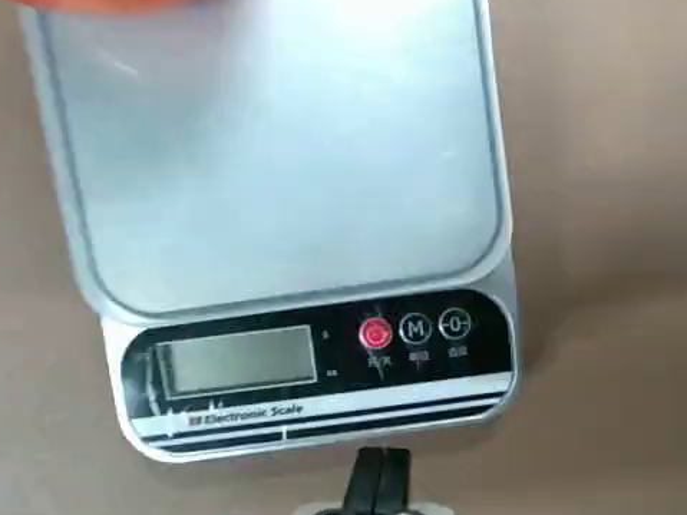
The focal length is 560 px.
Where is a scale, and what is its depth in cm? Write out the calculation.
Position in the image: (277, 131)
Opposite edges: (64, 222), (505, 168)
Apparent size = sqrt((505 - 64)**2 + (222 - 168)**2) = 444 px
Actual size ~ 14.5 cm
Depth = focal length * actual size / apparent size = 560 * 14.5 / 444 = 18.3 cm
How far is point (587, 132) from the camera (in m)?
0.224
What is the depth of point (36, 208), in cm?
21.1
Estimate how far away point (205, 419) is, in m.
0.205
